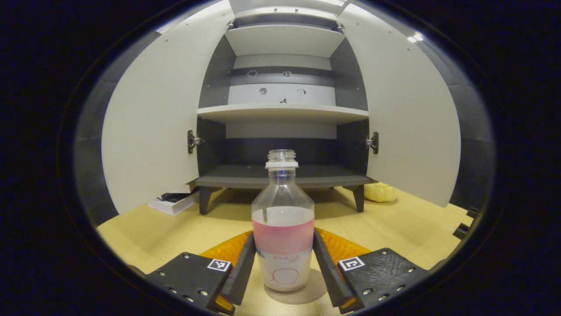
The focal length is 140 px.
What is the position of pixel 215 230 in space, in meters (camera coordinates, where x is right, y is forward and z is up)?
(-0.164, 0.288, -0.202)

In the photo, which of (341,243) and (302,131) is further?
(302,131)

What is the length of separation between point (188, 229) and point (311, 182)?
0.35 meters

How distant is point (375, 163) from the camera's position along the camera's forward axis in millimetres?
325

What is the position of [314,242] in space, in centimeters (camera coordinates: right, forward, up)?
(3.6, 11.9, -9.7)

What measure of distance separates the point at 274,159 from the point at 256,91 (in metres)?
0.56

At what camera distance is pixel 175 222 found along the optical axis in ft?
0.91

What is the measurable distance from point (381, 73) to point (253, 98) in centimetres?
51.8

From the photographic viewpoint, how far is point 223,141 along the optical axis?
52.5 centimetres

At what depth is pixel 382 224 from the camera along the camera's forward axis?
11.26 inches

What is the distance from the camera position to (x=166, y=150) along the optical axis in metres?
0.22

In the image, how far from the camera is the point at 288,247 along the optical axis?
0.10m

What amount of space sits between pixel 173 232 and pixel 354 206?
561 mm

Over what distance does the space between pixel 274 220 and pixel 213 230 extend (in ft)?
0.92

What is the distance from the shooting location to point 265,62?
1.742 ft

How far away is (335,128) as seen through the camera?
1.815ft

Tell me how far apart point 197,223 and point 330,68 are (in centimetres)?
92.0

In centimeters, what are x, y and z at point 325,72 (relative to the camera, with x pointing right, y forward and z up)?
(22.9, 55.0, 50.4)

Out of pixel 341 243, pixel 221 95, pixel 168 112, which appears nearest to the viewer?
pixel 341 243

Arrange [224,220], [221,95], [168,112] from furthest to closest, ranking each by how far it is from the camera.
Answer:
[221,95] → [224,220] → [168,112]

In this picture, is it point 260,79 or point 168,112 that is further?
point 260,79

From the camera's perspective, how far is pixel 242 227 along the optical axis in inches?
12.46

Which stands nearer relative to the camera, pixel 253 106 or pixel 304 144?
pixel 253 106
